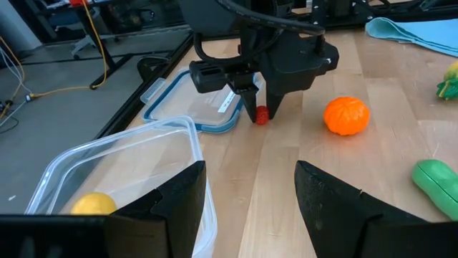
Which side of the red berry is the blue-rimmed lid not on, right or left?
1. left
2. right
2
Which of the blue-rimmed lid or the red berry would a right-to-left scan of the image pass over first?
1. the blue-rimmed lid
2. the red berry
2
